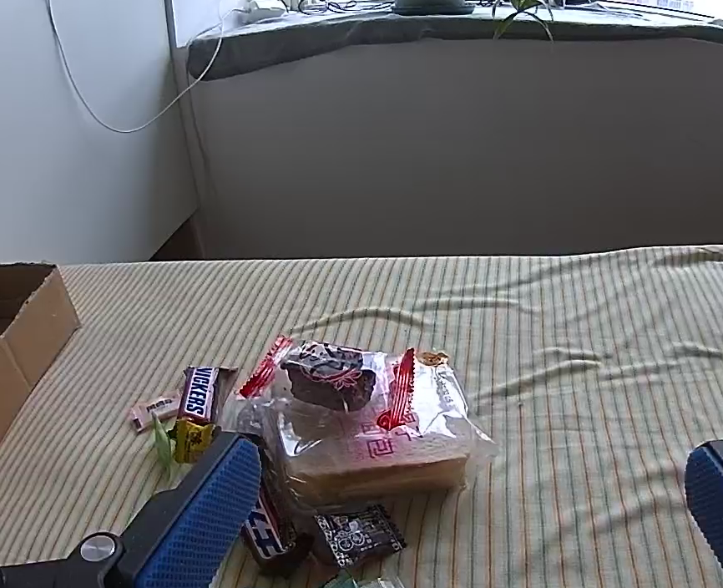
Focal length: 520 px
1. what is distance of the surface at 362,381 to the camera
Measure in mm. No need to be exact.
252mm
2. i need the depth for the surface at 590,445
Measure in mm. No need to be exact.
276mm
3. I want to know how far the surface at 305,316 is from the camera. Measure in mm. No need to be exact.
425mm
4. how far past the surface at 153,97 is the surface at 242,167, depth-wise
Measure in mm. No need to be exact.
120mm
